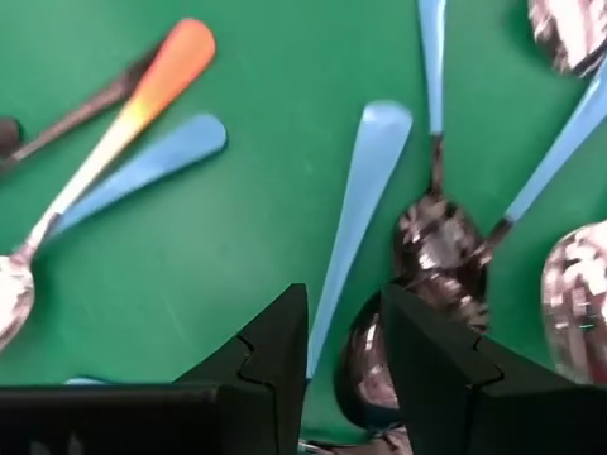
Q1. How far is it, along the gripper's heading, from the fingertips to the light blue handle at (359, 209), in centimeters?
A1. 4.8 centimeters ahead.

